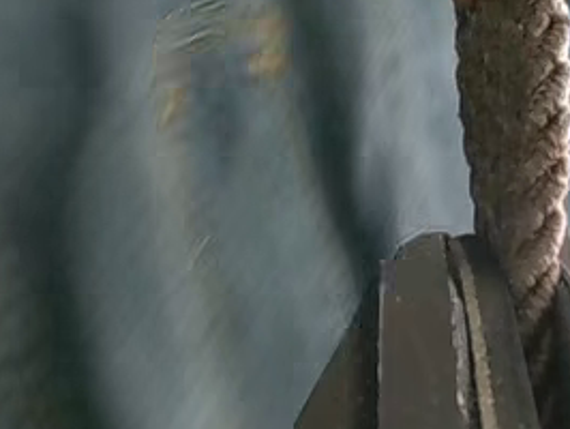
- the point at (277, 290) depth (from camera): 0.170 m
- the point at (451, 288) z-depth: 0.073 m
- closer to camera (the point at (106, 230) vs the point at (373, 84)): the point at (106, 230)
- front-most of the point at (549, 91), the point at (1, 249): the point at (549, 91)
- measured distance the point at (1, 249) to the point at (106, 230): 0.018 m
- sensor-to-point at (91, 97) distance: 0.162 m
